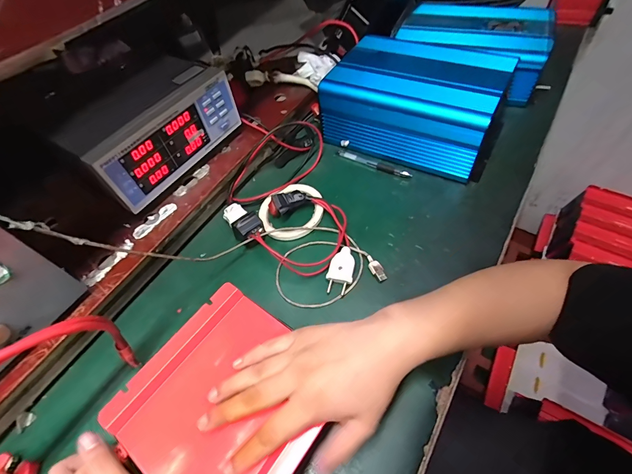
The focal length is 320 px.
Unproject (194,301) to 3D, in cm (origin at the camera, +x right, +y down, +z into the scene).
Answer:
(-16.0, 8.5, 42.4)

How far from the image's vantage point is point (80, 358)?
396 mm

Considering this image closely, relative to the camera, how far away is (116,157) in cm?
36.9

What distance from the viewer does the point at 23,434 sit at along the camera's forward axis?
345 mm

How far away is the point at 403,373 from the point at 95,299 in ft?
1.142

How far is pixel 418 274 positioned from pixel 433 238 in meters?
0.065

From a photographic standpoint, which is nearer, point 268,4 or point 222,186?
point 222,186

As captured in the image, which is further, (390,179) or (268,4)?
(268,4)

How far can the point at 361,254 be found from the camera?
43.5 cm

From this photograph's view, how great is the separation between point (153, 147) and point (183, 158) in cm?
4.8

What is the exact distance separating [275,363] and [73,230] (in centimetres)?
36.1

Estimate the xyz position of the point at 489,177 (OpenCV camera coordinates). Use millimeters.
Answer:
(264, -91, 493)

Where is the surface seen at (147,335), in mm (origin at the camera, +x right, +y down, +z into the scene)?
(-205, 120, 394)

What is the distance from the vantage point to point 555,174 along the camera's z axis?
3.077 ft

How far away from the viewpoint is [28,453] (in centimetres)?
33.2

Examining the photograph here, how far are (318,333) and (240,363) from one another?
8.1 cm

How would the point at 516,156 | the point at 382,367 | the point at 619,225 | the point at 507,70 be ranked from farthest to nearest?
the point at 619,225 > the point at 516,156 > the point at 507,70 > the point at 382,367

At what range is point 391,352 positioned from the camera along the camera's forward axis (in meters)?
0.273

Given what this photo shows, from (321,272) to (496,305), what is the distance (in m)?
0.203

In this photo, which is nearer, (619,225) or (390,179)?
(390,179)

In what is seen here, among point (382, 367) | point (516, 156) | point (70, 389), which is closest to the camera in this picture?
point (382, 367)

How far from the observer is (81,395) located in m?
0.374

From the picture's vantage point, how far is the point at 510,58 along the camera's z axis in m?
0.469
